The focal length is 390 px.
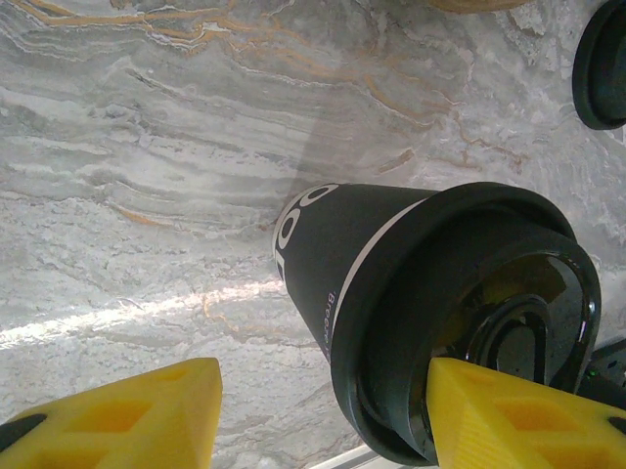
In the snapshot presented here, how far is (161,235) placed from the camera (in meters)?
0.173

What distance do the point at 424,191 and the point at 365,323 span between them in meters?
0.050

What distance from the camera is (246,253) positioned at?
19.3 centimetres

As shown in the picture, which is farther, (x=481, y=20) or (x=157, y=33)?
(x=481, y=20)

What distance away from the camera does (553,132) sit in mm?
270

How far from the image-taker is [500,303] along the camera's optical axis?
0.095 metres

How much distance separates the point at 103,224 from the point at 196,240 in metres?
0.039

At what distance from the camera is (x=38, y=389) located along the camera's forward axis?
16.7 cm

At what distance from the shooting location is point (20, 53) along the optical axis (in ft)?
0.443

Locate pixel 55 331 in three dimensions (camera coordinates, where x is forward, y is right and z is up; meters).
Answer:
(0.164, -0.113, -0.042)

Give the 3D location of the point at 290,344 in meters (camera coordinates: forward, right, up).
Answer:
(0.219, -0.015, -0.062)

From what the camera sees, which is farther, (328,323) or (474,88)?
(474,88)

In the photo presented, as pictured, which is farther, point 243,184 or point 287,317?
point 287,317

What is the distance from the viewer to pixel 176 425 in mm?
68

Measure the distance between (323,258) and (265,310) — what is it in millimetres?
94

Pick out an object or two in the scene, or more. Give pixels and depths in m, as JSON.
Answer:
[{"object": "spare lid", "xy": [602, 63], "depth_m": 0.253}]

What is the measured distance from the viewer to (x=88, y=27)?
14.1 centimetres

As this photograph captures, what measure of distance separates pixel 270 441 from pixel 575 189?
0.954 feet
